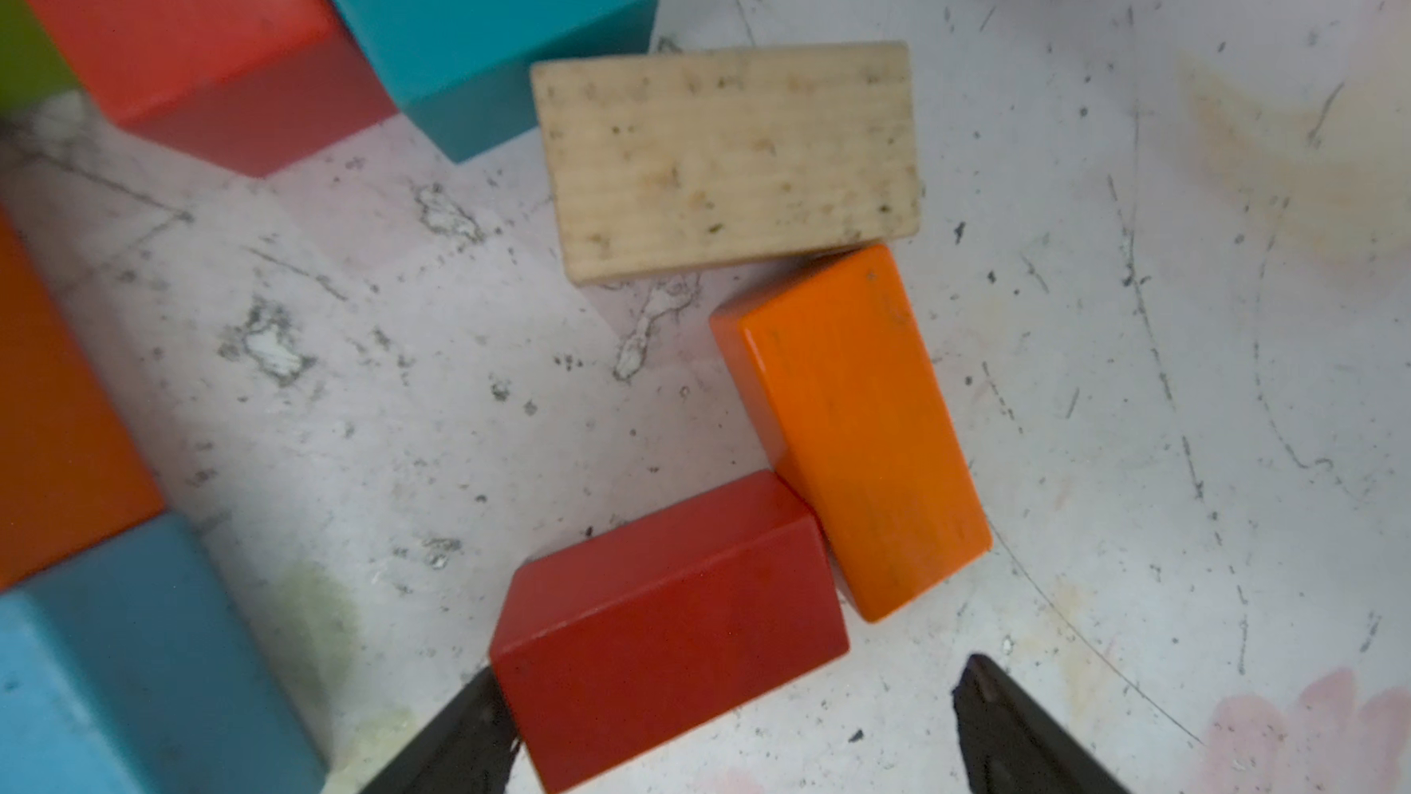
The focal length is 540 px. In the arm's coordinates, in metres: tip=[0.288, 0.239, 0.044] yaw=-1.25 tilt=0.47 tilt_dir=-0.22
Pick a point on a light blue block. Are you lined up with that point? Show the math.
Light blue block: at (145, 760)
Going straight down, the gripper lands at: (734, 693)
Offset right in the picture ~ -0.087 m
Offset up in the picture ~ 0.001 m
Picture right, in the arm's axes = (cos(yaw), sin(yaw)) = (cos(-1.25), sin(-1.25)) = (0.315, -0.949)
Picture up, in the arm's axes = (-sin(yaw), cos(yaw)) = (0.949, 0.315)
Move = offset right * picture right + offset up * picture up = -0.087 * (0.315, -0.949) + 0.001 * (0.949, 0.315) = (-0.026, 0.083) m
Goal = tip + move = (0.288, 0.239) + (-0.026, 0.083) = (0.262, 0.322) m
Length of the move = sqrt((-0.026)**2 + 0.083**2) = 0.087 m
Lined up (within 0.02 m)? 0.087 >= 0.02, so no
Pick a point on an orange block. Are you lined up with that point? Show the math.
Orange block: at (821, 344)
Going straight down, the gripper lands at: (734, 693)
Offset right in the picture ~ 0.014 m
Offset up in the picture ~ 0.058 m
Picture right, in the arm's axes = (cos(yaw), sin(yaw)) = (cos(-1.25), sin(-1.25)) = (0.315, -0.949)
Picture up, in the arm's axes = (-sin(yaw), cos(yaw)) = (0.949, 0.315)
Move = offset right * picture right + offset up * picture up = 0.014 * (0.315, -0.949) + 0.058 * (0.949, 0.315) = (0.059, 0.005) m
Goal = tip + move = (0.288, 0.239) + (0.059, 0.005) = (0.347, 0.244) m
Length of the move = sqrt(0.059**2 + 0.005**2) = 0.059 m
Lined up (within 0.02 m)? 0.059 >= 0.02, so no
